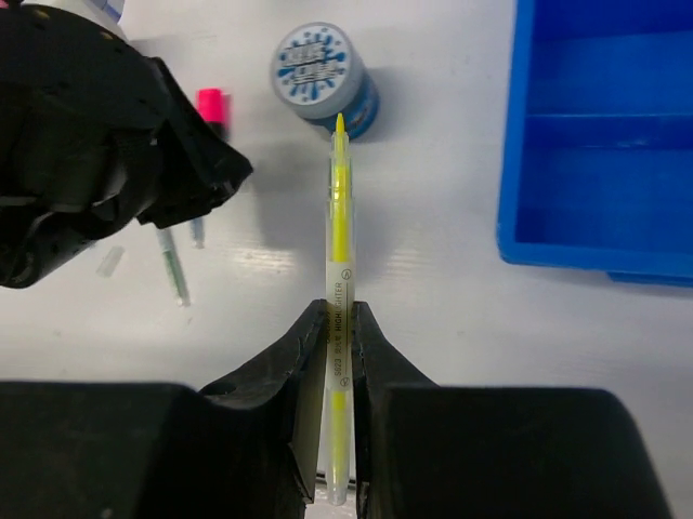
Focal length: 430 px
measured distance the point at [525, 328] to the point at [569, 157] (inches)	5
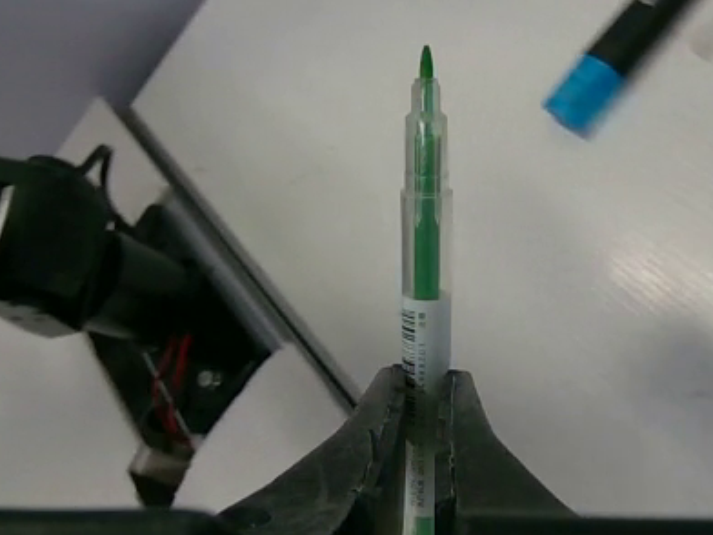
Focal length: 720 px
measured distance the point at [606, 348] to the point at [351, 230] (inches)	7
